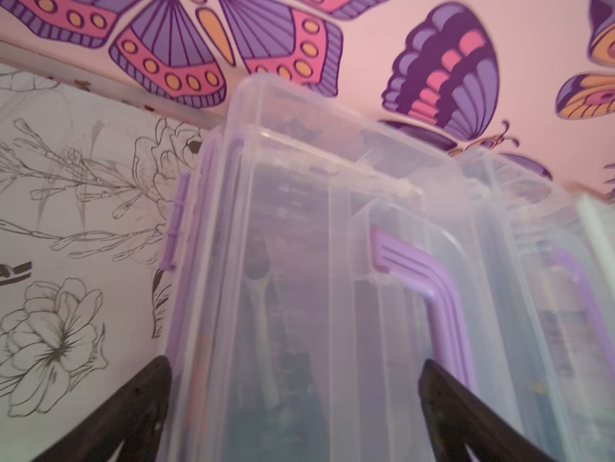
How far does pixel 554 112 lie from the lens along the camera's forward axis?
0.961 feet

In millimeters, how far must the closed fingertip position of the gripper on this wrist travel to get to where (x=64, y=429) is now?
142

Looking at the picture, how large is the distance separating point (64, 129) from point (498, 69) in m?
0.37

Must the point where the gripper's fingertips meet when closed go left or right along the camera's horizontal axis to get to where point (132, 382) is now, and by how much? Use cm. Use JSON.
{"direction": "left", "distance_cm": 5.0}

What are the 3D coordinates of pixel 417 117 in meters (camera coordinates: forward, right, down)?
(0.293, 0.122, -0.119)

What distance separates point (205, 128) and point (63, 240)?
13.7 cm

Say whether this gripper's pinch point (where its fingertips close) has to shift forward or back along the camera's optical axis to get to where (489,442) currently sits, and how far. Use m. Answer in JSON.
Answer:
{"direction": "back", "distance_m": 0.031}

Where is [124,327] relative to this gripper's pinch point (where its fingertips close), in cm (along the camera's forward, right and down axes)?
(6.4, -11.2, 0.8)

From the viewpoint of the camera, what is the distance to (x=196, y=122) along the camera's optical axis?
232 millimetres

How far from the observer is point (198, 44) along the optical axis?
0.669 feet

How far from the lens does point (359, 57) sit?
23.4 cm

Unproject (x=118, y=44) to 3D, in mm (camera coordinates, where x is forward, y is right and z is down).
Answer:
(195, -149, -138)

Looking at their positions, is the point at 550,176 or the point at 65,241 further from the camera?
the point at 550,176

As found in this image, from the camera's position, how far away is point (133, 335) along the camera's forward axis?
0.527 feet

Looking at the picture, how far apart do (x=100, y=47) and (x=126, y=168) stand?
0.10 meters

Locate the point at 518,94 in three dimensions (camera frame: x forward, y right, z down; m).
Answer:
(0.273, 0.216, -0.132)

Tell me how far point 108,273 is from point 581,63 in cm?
42.3

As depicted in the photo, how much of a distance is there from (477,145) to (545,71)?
0.300 ft

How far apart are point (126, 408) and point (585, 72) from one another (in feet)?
1.33

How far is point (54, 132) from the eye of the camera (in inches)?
6.79

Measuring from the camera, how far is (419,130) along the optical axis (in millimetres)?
308

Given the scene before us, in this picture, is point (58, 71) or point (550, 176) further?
point (550, 176)

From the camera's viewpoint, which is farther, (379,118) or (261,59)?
(379,118)

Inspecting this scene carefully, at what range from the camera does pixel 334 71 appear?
24.3cm

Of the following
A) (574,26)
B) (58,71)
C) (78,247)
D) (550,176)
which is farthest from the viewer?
(550,176)

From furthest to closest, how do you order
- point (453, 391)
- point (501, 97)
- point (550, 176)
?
point (550, 176) > point (501, 97) > point (453, 391)

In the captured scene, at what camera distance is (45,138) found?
0.17m
